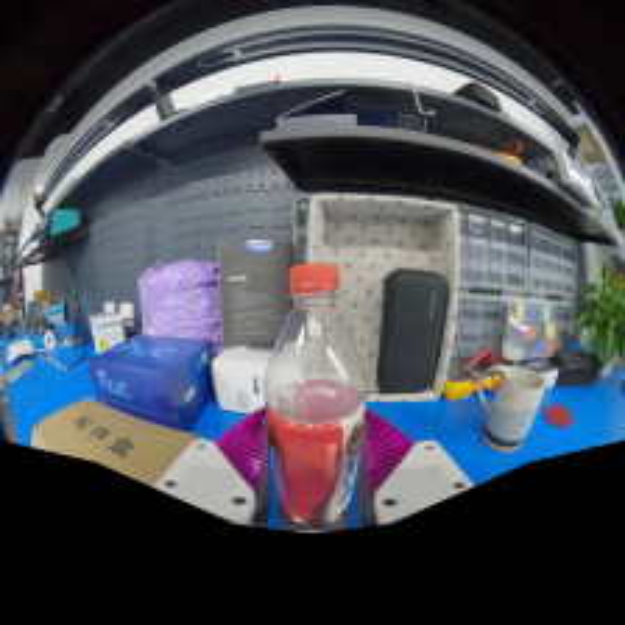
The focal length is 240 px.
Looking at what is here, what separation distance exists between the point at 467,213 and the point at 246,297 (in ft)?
1.556

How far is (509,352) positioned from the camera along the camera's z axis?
1.255 ft

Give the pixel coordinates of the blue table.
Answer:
(573,425)

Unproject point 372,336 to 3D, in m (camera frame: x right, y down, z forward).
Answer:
(0.113, 0.048, 0.460)

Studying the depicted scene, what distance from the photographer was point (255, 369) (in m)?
0.360

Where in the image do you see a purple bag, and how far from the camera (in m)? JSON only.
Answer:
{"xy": [182, 299], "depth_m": 0.438}

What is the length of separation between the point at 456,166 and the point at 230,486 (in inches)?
20.25

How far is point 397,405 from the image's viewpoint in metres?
0.390

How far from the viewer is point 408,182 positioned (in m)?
0.507

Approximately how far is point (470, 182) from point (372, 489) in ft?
1.919

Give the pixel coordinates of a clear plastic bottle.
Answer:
[313,392]

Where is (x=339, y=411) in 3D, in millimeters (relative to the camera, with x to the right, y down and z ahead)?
(11, 44, 101)

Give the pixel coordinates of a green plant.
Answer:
(598,319)

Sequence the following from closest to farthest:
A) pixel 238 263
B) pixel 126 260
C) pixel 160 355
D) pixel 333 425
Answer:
pixel 333 425, pixel 160 355, pixel 238 263, pixel 126 260

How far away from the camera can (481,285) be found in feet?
1.408

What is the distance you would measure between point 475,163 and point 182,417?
62.3 centimetres

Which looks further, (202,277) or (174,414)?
(202,277)

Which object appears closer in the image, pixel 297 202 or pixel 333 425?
pixel 333 425

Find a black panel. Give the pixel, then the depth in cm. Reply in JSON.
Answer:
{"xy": [414, 327], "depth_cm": 37.2}

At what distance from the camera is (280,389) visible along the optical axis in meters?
0.105

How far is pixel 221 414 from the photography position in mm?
365

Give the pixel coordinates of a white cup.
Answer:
(514, 408)

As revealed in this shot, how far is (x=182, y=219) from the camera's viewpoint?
2.155 ft
